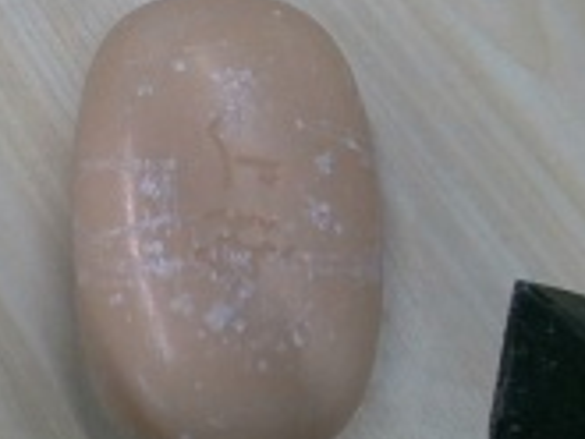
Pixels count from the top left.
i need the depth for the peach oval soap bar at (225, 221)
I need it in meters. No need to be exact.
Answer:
Around 0.14 meters.
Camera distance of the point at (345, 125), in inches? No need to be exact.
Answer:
Roughly 6 inches.
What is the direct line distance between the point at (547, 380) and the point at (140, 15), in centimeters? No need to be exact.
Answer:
The distance is about 10 centimeters.
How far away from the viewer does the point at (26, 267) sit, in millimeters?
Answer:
Approximately 151 millimeters.
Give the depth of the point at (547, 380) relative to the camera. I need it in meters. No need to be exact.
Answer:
I'd say 0.09 meters.
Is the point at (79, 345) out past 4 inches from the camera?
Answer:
yes
